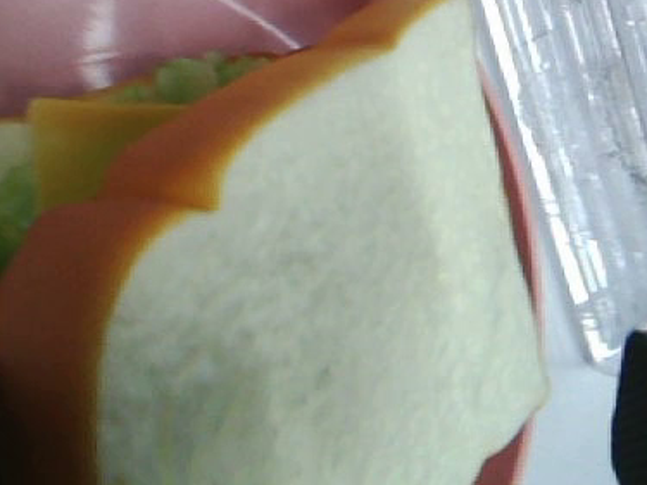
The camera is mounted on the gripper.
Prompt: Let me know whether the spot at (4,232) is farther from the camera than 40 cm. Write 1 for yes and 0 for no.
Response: 0

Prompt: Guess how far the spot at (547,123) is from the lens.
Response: 29.2 cm

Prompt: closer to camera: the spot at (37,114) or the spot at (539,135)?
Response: the spot at (37,114)

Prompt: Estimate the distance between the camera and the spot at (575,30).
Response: 30.2 cm

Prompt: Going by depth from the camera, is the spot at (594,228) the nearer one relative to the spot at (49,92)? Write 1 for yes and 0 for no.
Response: 0

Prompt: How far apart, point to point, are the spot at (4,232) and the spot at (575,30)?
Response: 21.9 cm

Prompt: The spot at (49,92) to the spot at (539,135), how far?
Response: 16.9 cm

